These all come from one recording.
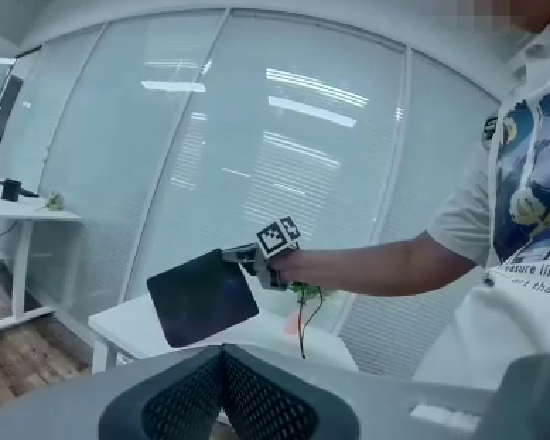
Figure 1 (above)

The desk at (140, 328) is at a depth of 44.9 centimeters.
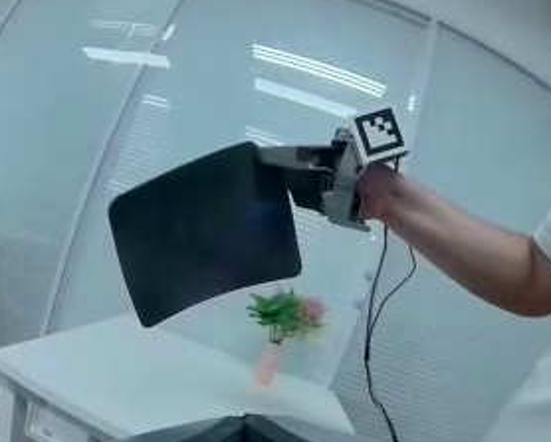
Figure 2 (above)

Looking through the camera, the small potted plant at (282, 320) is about 82.3 centimeters away.
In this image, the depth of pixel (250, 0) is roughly 126.1 centimeters.
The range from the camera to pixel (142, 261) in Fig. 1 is 101.3 centimeters.
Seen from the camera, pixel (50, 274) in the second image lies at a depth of 103.1 centimeters.
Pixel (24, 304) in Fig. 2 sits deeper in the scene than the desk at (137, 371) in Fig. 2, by 39.0 centimeters.
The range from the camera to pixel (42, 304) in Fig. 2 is 101.1 centimeters.
